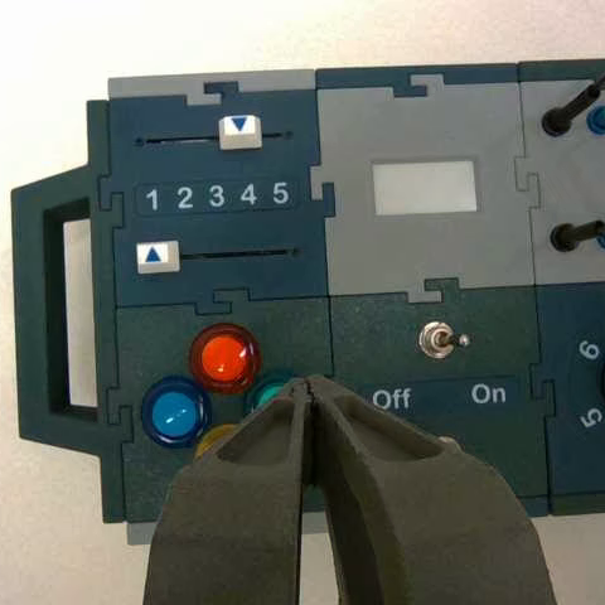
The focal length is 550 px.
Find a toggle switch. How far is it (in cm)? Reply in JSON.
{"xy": [435, 340], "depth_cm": 25.6}
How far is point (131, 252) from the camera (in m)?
0.253
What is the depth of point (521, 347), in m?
0.257
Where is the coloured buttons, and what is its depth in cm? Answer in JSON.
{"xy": [226, 357], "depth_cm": 24.4}
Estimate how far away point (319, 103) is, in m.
0.259
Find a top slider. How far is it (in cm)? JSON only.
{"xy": [238, 131], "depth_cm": 24.6}
